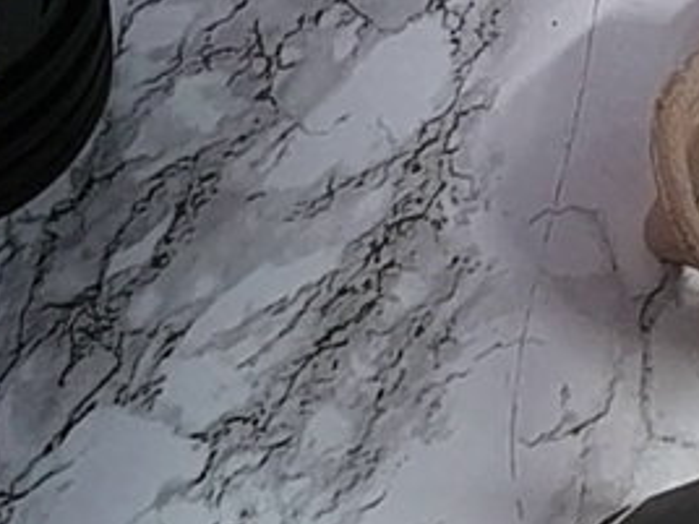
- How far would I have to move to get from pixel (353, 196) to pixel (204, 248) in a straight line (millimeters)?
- 41 mm
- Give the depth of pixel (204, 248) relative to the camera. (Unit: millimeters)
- 216 mm
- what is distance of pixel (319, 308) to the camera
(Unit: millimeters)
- 218 mm
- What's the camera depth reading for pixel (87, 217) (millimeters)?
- 211 mm
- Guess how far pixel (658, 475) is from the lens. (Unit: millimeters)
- 225 mm
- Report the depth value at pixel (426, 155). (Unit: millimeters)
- 238 mm
